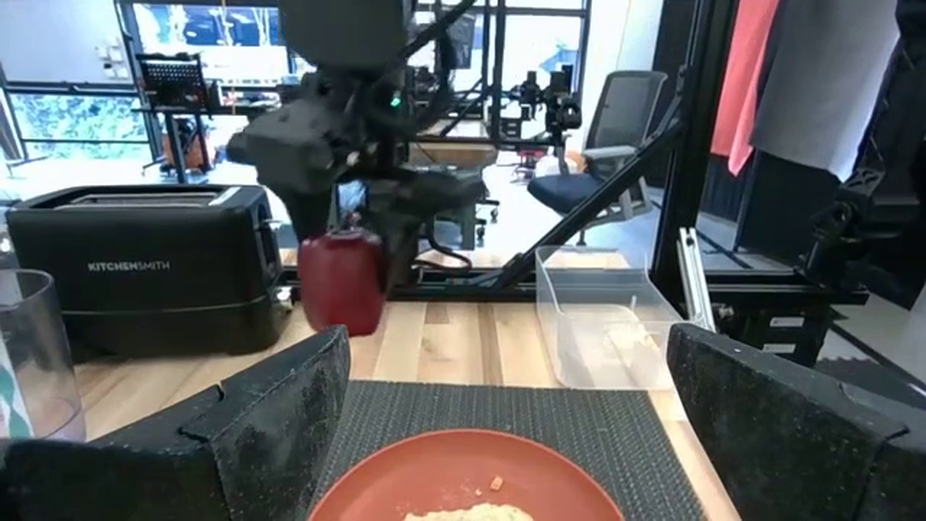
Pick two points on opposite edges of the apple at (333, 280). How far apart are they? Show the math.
Actual size ≈ 6.1 cm
Endpoints: (300, 280), (385, 280)
Size in the image = 385 − 300 = 85 px
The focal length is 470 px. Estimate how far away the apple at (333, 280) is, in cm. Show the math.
Depth = focal length × actual size / size in the image = 470 × 6.1 / 85 = 33.7 cm
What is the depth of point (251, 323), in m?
0.493
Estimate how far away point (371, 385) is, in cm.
45.9
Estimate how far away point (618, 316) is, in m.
0.599
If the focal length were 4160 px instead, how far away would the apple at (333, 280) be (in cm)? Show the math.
Depth = focal length × actual size / size in the image = 4160 × 6.1 / 85 = 298.5 cm
